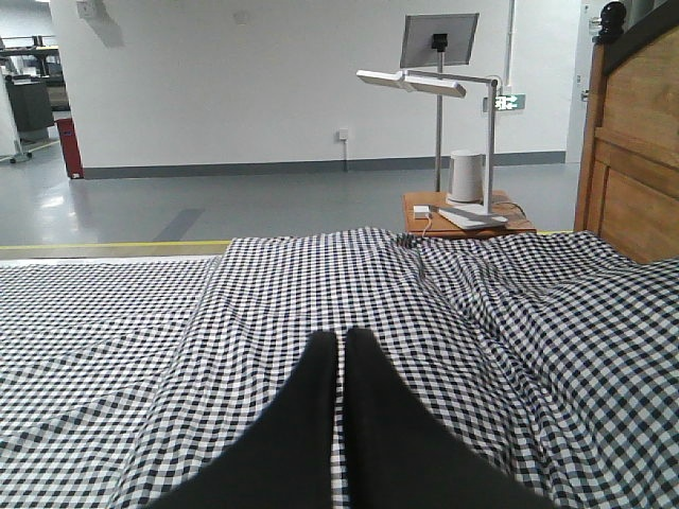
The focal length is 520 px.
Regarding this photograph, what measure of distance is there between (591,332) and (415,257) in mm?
531

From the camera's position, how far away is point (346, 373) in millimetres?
101

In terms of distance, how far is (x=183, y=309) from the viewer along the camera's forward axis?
120.6 centimetres

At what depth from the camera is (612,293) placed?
844 mm

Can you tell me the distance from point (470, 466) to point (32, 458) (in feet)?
2.977

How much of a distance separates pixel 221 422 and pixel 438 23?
5.650 feet

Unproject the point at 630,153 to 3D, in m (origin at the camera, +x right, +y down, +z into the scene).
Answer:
(0.661, -0.195, 1.217)

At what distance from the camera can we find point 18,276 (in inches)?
57.08

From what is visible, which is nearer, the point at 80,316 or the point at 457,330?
the point at 457,330

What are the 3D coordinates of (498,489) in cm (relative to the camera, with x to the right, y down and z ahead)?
(1.7, 2.7, 5.7)

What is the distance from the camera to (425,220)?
69.09 inches

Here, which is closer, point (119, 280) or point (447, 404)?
point (447, 404)

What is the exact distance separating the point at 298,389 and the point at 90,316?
1261mm

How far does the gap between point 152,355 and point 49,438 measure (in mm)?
238

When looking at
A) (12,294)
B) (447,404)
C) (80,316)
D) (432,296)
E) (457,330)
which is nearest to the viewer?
(447,404)

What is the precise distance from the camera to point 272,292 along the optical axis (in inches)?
43.46

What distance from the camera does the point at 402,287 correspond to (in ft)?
3.466

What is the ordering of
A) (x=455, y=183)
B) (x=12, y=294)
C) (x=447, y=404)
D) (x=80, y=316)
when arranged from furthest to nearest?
1. (x=455, y=183)
2. (x=12, y=294)
3. (x=80, y=316)
4. (x=447, y=404)

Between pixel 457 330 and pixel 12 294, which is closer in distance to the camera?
pixel 457 330

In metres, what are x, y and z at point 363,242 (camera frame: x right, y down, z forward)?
(0.053, 0.011, 1.319)

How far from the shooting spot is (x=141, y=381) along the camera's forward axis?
3.088 feet

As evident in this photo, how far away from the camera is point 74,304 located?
1257mm

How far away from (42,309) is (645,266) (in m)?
1.270
